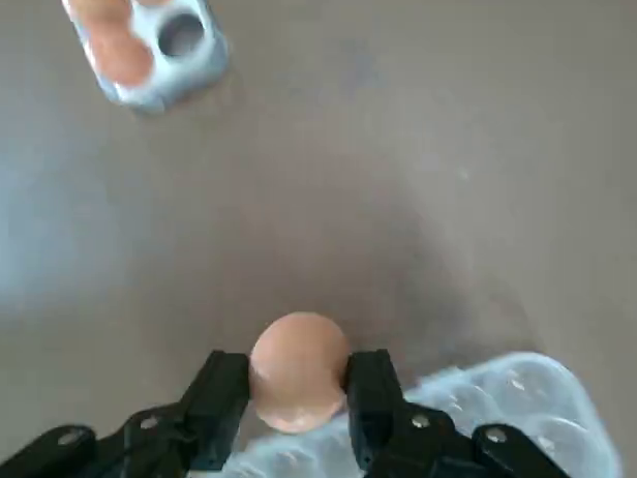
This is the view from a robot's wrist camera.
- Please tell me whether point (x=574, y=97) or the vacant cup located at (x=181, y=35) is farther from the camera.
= vacant cup located at (x=181, y=35)
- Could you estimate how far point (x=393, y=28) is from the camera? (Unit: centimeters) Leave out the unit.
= 30.3
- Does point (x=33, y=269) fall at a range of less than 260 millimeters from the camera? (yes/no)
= no
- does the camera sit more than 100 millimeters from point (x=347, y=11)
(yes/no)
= yes
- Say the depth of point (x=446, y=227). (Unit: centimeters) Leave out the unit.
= 30.3
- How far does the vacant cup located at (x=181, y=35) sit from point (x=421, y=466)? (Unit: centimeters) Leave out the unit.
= 35.6
